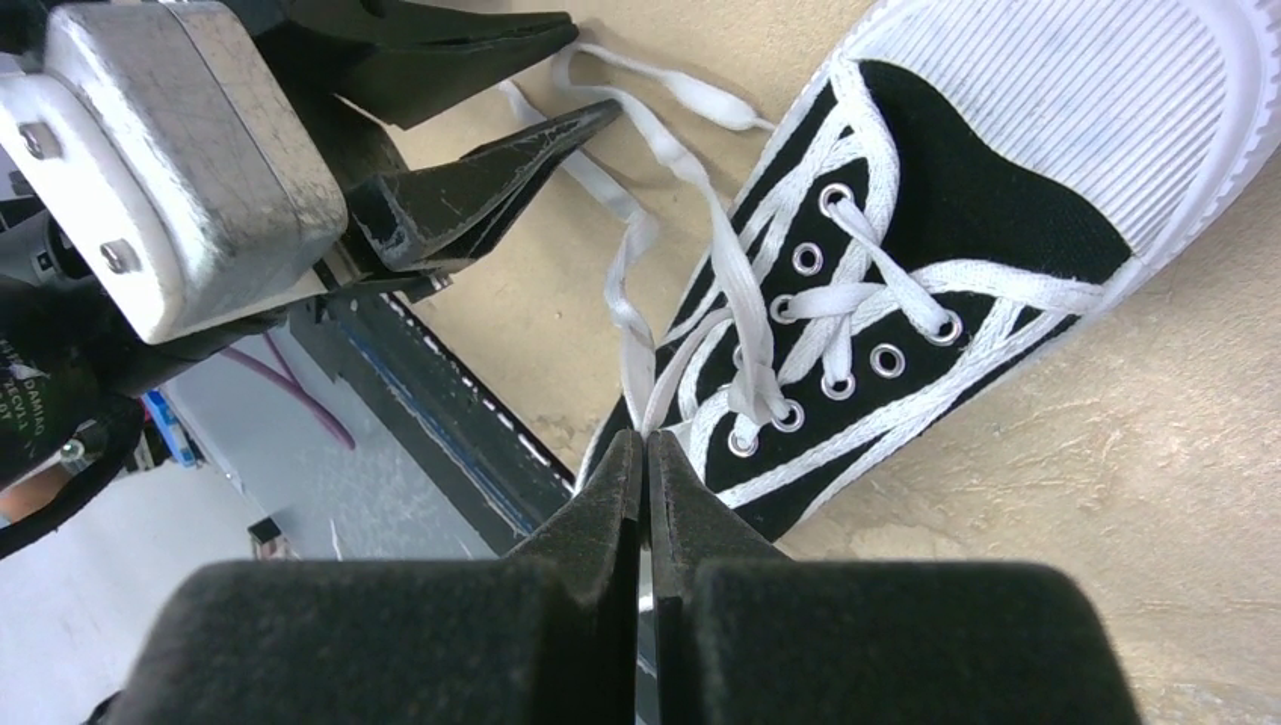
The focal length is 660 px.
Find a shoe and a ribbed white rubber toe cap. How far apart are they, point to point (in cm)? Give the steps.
Shoe: pixel (1020, 139), depth ~ 13.3 cm
Ribbed white rubber toe cap: pixel (1114, 91), depth ~ 12.0 cm
Offset across the image ~ 1.1 cm
Depth offset = 13.3 - 12.0 = 1.3 cm
Distance = sqrt(offset across the image**2 + depth offset**2) = sqrt(1.1**2 + 1.3**2) = 1.7 cm
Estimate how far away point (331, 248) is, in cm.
16.3
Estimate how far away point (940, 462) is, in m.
0.218
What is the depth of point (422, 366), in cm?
41.5
